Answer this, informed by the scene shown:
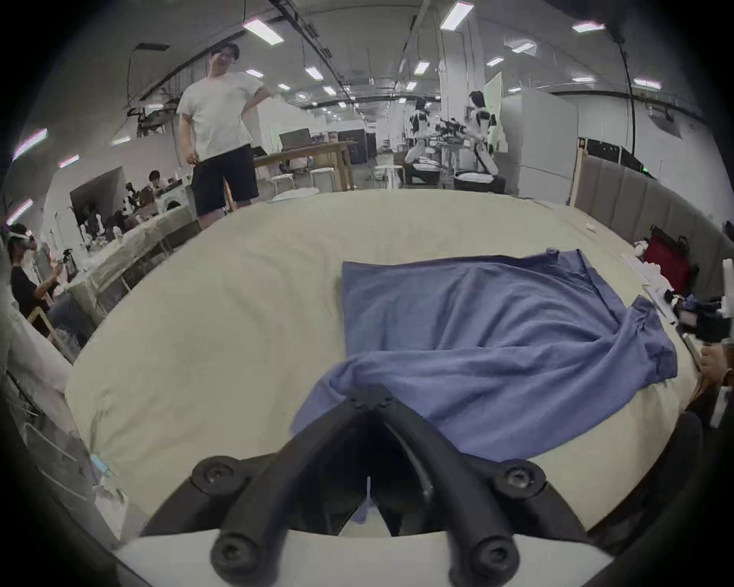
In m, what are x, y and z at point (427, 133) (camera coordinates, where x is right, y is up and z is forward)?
(0.930, 2.508, 2.738)

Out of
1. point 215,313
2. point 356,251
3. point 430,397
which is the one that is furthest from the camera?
point 356,251

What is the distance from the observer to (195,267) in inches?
18.68

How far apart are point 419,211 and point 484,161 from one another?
2679 mm

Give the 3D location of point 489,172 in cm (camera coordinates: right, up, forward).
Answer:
(167.4, 167.1, 238.4)

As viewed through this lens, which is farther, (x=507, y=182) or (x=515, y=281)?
(x=507, y=182)

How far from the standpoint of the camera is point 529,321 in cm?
23.5

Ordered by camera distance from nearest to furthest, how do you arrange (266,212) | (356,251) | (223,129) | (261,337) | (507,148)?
(261,337)
(356,251)
(266,212)
(223,129)
(507,148)

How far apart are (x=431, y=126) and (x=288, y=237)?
344.4 cm

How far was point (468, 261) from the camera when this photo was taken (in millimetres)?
361

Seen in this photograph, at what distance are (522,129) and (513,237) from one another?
3035mm

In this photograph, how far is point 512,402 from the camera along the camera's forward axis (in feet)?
0.486

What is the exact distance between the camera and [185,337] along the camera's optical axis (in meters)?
0.273

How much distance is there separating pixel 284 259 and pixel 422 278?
29.2 centimetres

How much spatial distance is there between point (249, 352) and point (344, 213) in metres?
0.544

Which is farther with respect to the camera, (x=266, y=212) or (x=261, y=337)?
(x=266, y=212)

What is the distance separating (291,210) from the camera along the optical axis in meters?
0.769

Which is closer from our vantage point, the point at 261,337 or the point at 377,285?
the point at 261,337

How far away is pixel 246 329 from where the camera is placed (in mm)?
284

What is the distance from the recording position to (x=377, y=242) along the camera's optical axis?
47.5 centimetres

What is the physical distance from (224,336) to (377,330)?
8.88 inches

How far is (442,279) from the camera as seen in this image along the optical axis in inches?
12.80

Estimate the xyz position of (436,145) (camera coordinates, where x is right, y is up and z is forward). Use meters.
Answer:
(1.188, 2.554, 3.076)
